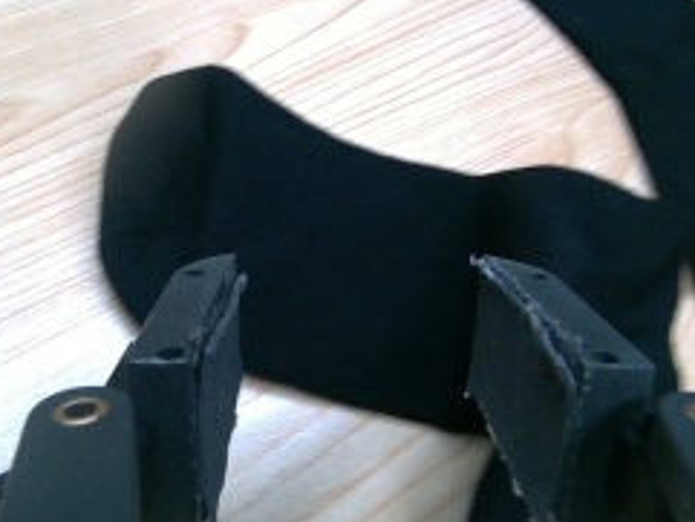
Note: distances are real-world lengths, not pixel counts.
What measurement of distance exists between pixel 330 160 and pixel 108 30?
0.286 ft

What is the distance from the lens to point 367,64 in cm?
21.8

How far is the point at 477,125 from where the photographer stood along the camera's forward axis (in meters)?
0.212

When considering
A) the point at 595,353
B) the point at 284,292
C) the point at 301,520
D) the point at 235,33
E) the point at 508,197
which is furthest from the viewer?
the point at 235,33

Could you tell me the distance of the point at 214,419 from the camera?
79 mm

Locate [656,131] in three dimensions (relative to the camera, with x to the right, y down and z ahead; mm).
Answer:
(106, -45, 226)

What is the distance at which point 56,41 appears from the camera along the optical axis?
0.190 m

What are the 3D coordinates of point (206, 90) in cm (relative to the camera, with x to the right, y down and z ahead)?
(-4.1, -4.9, 17.9)

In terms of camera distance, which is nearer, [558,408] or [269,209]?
[558,408]

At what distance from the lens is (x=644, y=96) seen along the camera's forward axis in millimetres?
237

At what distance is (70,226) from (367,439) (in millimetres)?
90

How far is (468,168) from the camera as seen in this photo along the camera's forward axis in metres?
0.199

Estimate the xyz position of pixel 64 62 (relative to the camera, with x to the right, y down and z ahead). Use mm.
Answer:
(-87, -61, 185)

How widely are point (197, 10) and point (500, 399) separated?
17.9cm

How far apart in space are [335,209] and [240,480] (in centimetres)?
7.7

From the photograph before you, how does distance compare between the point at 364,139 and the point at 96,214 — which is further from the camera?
the point at 364,139

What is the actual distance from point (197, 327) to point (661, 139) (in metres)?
0.199

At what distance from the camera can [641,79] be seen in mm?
244

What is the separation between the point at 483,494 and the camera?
0.447 feet

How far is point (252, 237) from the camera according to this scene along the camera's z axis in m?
0.161

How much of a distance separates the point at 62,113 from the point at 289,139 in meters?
0.066

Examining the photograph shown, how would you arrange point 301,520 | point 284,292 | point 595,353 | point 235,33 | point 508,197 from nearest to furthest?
point 595,353 → point 301,520 → point 284,292 → point 508,197 → point 235,33

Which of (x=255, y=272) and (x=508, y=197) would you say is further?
(x=508, y=197)
